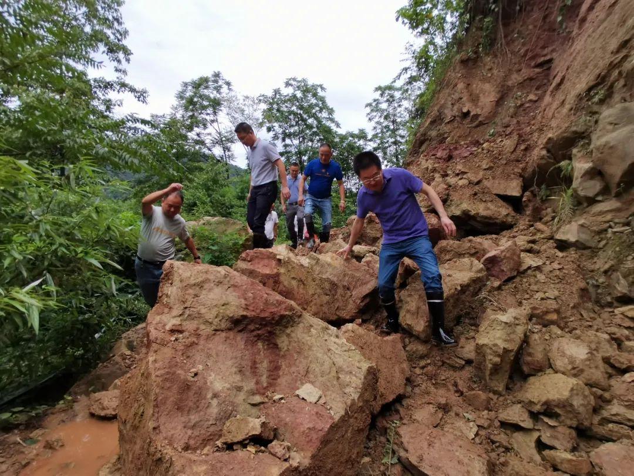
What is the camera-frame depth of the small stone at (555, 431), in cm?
203.9
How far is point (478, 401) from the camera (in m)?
2.391
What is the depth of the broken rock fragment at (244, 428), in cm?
167.1
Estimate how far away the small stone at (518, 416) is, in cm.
220.5
